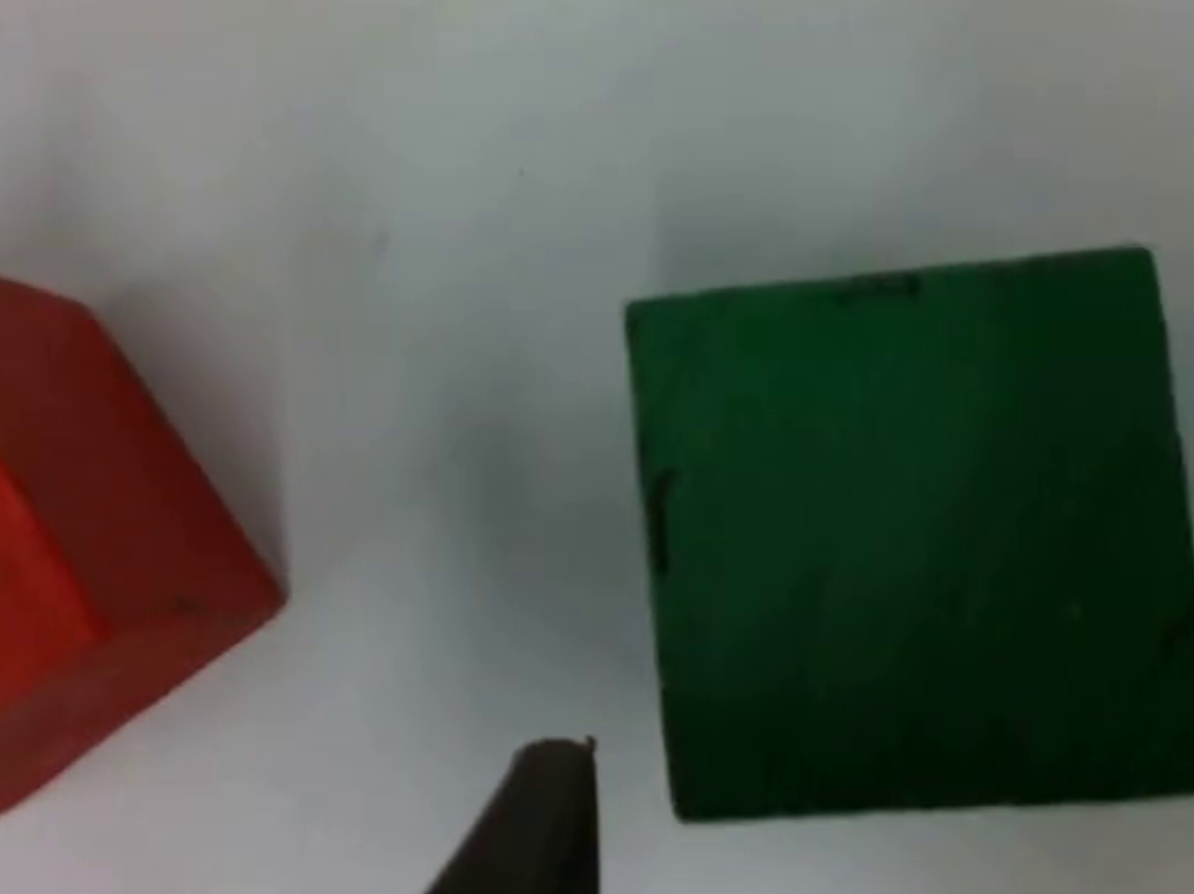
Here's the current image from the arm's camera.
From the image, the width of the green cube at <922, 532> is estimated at 0.047 m.
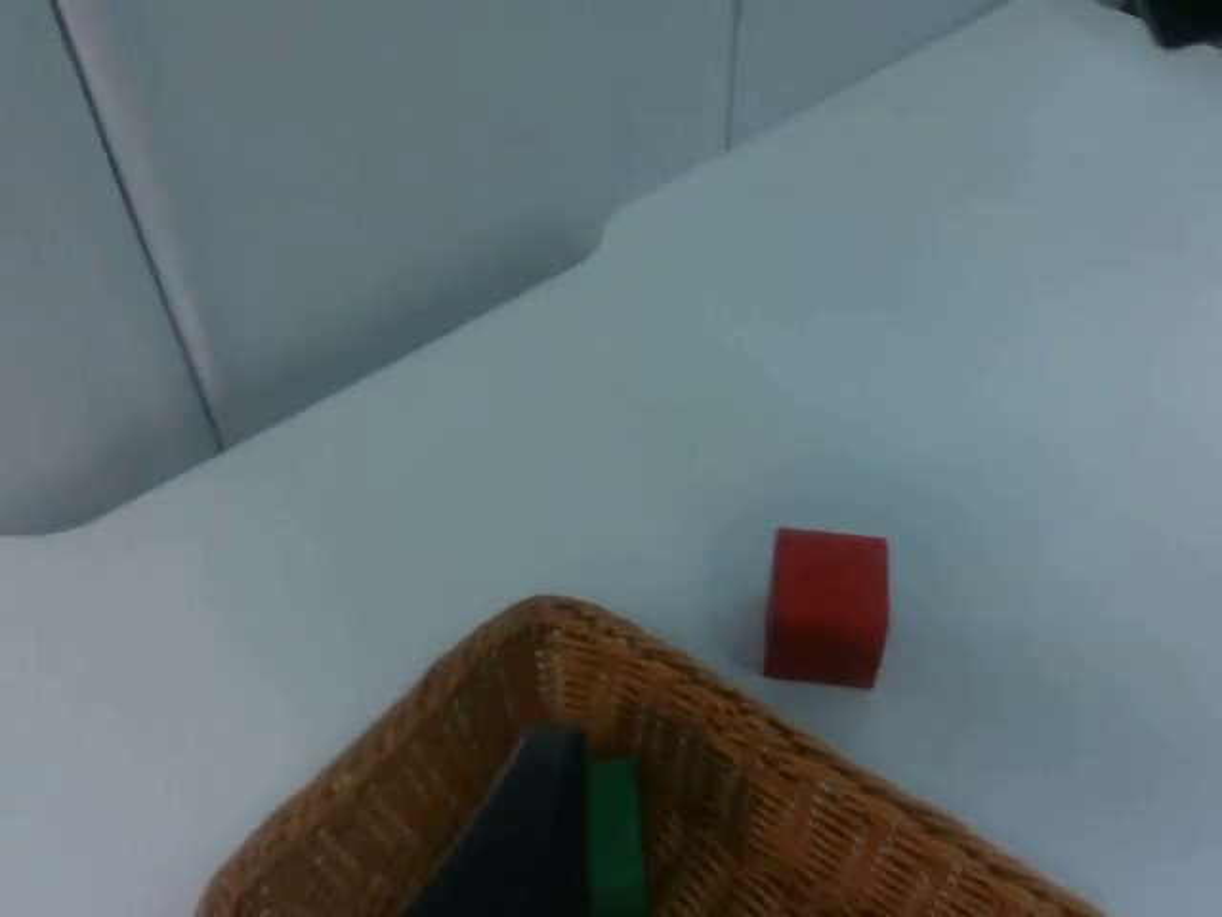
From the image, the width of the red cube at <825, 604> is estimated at 0.051 m.
